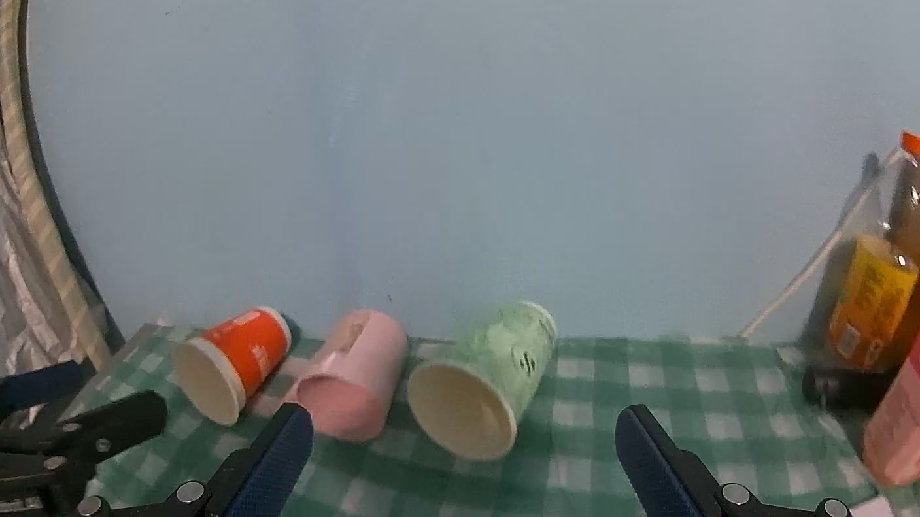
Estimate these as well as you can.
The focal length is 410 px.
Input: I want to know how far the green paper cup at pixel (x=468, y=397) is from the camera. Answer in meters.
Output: Close to 0.288 meters.
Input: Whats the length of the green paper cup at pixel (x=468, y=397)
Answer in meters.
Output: About 0.122 meters.
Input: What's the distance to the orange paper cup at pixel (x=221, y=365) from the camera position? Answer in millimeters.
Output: The depth is 285 millimeters.
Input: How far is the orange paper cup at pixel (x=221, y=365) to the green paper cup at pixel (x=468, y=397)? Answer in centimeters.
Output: Looks like 20.3 centimeters.
